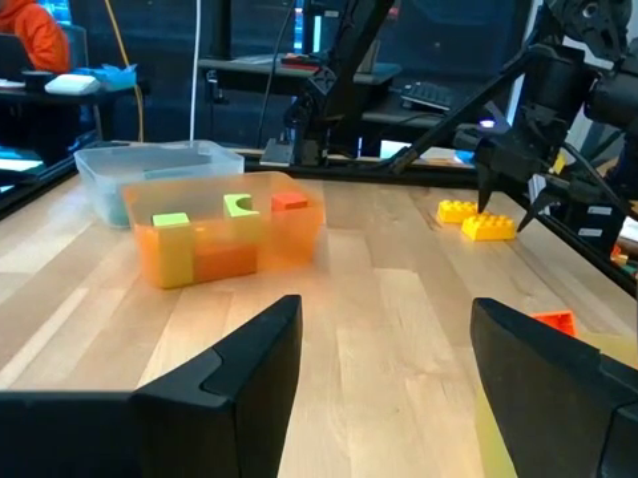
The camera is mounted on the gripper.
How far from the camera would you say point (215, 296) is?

about 0.402 m

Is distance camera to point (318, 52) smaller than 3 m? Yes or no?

yes

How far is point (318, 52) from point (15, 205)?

about 0.867 m

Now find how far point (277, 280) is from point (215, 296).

about 0.063 m

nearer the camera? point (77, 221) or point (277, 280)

point (277, 280)

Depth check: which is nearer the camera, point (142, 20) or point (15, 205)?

point (15, 205)

